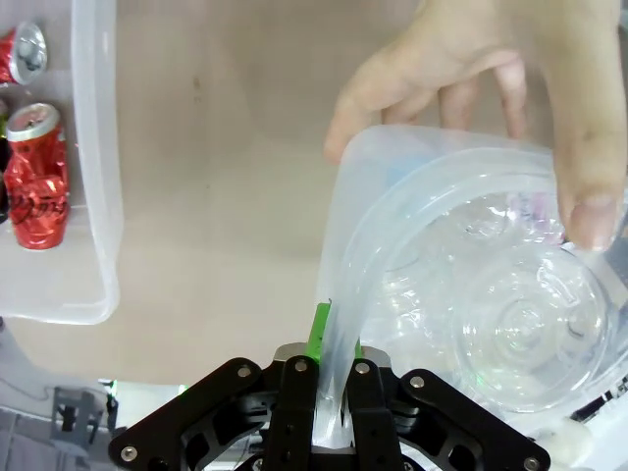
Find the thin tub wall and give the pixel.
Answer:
(339, 279)

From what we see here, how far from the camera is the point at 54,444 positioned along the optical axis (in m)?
1.79

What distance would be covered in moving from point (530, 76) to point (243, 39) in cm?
26.1

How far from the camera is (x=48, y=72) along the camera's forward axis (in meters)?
0.21

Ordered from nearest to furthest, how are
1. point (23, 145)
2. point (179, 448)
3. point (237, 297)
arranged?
point (179, 448)
point (23, 145)
point (237, 297)

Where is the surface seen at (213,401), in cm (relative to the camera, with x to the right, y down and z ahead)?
(-2.8, 4.5, 9.1)

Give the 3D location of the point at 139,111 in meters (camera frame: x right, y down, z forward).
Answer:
(-0.140, -0.104, 0.249)

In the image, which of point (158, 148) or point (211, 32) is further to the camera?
point (158, 148)

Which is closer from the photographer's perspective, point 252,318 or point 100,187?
point 100,187

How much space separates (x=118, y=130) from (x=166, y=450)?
26.5 centimetres

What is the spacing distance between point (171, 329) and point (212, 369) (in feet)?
0.32

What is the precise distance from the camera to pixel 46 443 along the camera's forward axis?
72.16 inches

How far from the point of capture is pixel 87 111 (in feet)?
0.57

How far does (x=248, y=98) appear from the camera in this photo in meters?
0.26

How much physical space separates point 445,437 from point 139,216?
0.31 m

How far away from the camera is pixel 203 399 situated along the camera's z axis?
0.09 metres

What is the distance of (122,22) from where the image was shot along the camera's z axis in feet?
0.67

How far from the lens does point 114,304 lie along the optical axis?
242 mm
